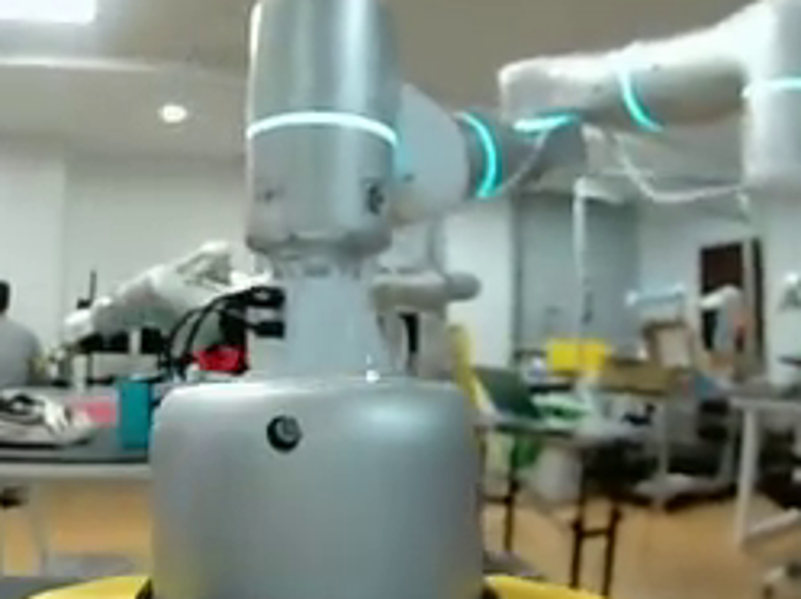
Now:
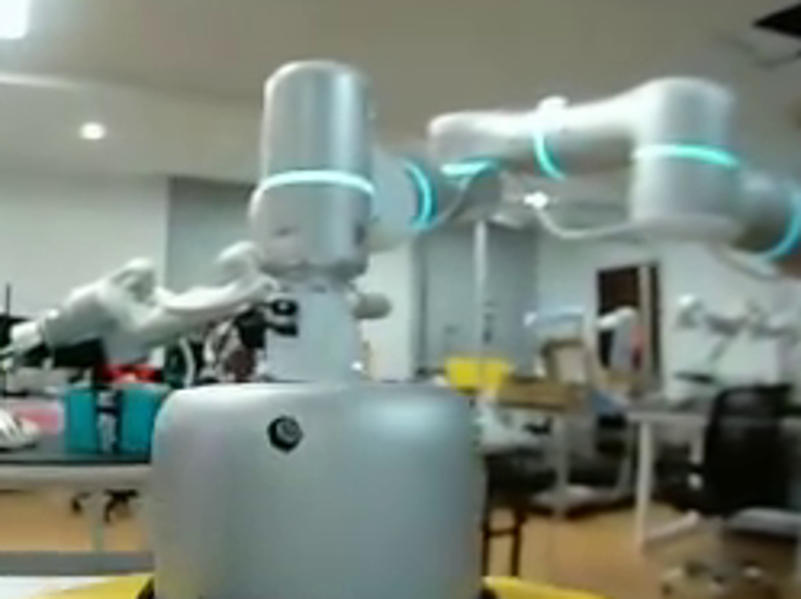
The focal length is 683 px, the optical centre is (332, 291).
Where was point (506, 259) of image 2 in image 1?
[606, 235]
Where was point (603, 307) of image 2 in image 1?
[705, 286]
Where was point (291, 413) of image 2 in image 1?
moved
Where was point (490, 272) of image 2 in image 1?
[589, 249]
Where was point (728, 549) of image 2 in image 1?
out of view
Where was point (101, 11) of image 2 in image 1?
out of view
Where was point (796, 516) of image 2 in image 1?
out of view
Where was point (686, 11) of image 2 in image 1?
out of view
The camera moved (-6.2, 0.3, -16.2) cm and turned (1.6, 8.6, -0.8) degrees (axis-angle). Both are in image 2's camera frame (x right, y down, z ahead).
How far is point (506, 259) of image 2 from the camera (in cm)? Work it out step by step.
In image 1: (606, 235)
Lens distortion: too large to triangulate
Estimated depth ~ 525.9 cm
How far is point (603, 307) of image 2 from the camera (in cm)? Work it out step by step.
In image 1: (705, 286)
Lens distortion: too large to triangulate
Estimated depth ~ 572.7 cm
